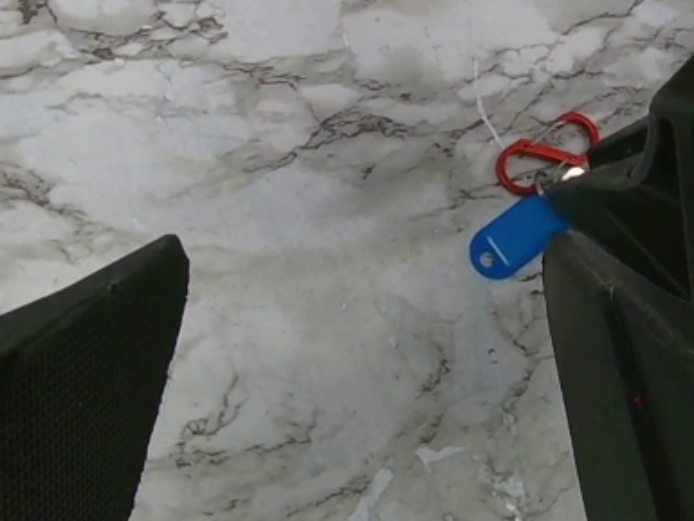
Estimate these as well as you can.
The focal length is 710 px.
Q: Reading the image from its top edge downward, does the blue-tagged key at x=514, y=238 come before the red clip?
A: no
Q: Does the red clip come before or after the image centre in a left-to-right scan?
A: after
